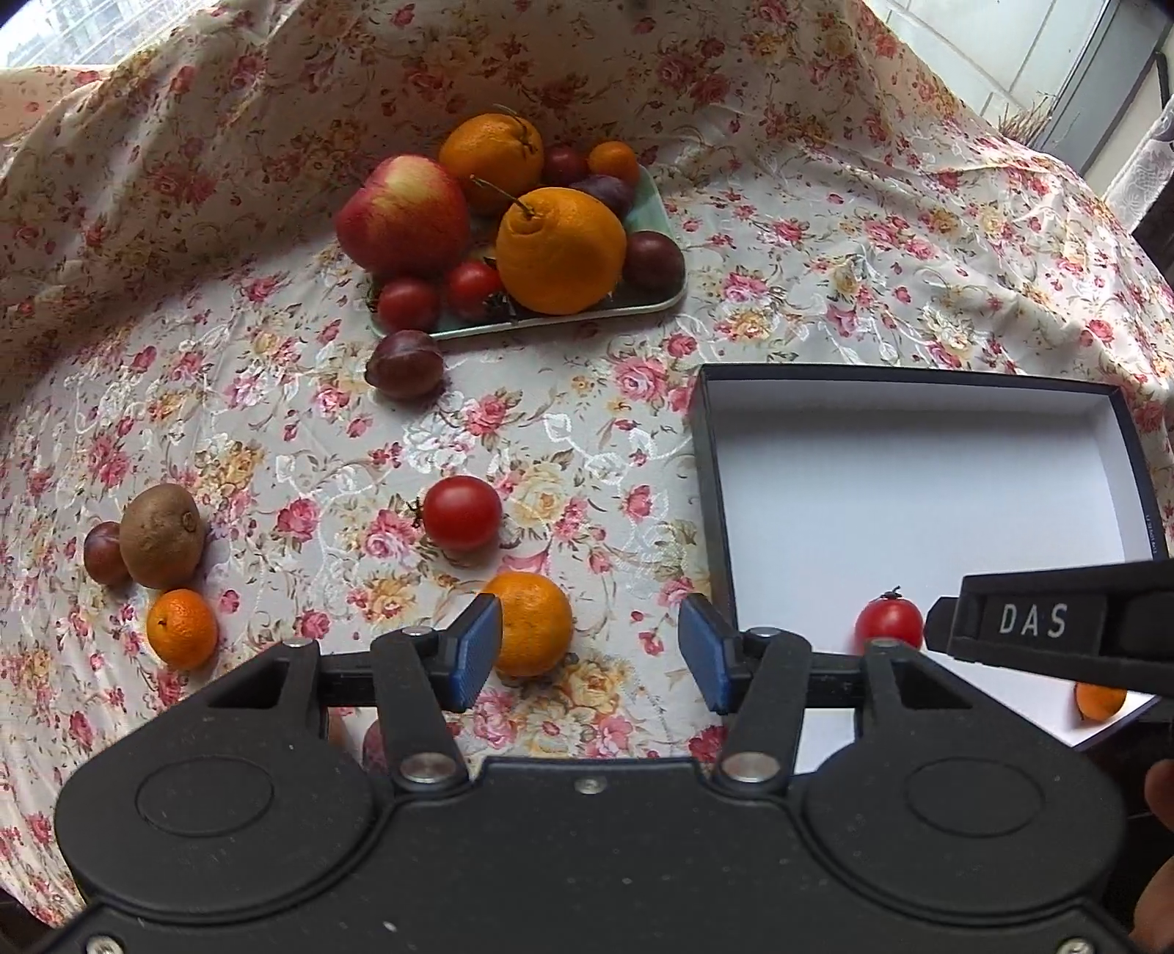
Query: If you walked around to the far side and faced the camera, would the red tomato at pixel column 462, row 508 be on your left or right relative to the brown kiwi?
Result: Left.
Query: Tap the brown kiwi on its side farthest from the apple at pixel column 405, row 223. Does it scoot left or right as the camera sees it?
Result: Right.
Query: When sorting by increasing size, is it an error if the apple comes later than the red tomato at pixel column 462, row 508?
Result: No.
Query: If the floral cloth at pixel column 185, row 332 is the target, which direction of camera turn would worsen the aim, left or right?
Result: Right.
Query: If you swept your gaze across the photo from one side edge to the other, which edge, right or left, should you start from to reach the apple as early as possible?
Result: Left.
